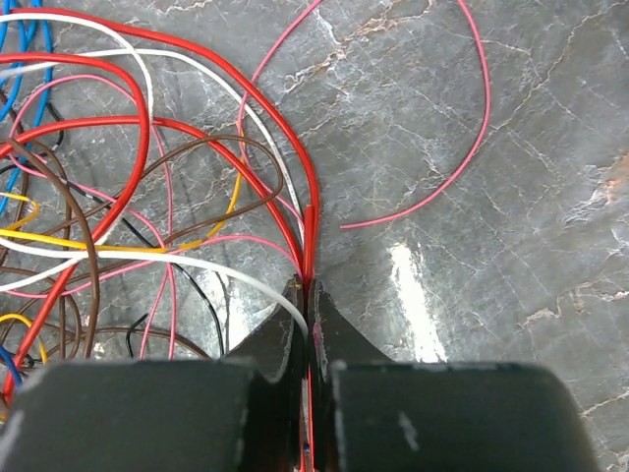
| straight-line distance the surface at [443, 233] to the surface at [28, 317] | 17.7 centimeters |
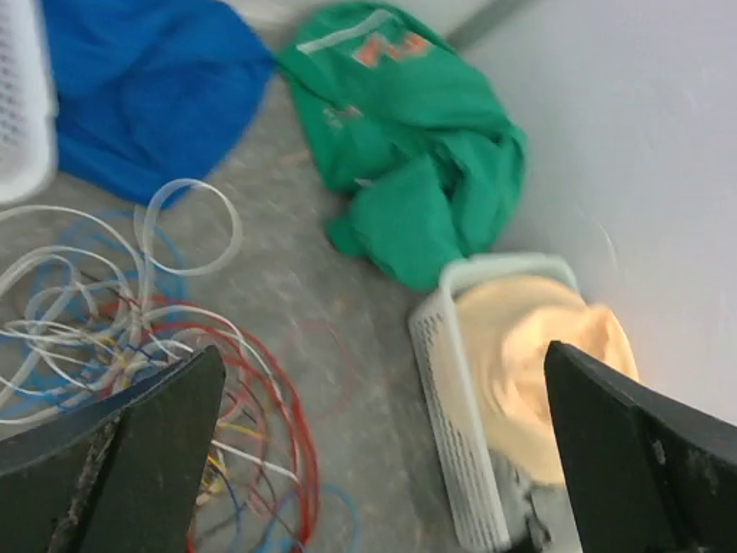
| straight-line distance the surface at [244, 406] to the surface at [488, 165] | 35.7 centimeters |
